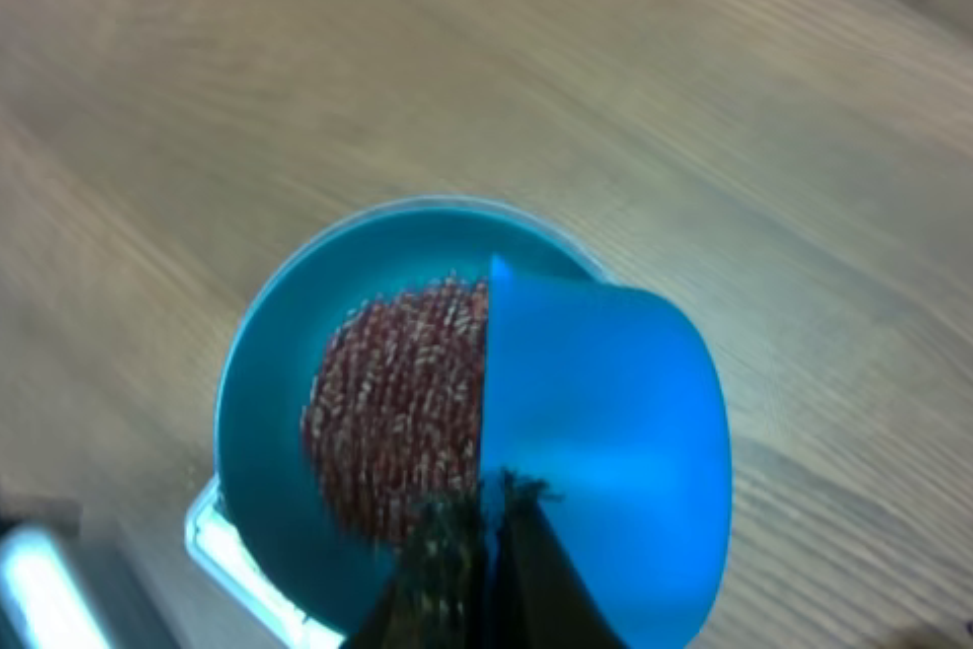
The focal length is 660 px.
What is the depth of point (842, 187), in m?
0.361
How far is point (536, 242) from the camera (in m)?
0.259
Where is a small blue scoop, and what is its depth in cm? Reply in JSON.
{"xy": [617, 435], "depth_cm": 9.9}
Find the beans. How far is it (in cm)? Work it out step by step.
Pixel: (396, 406)
Endpoints: (382, 539), (400, 295)
Size in the image = sqrt((400 - 382)^2 + (539 - 295)^2) = 245 px
True size: about 10.8 cm
Depth = focal length * true size / size in the image = 660 * 10.8 / 245 = 29.1 cm
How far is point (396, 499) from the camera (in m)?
0.284
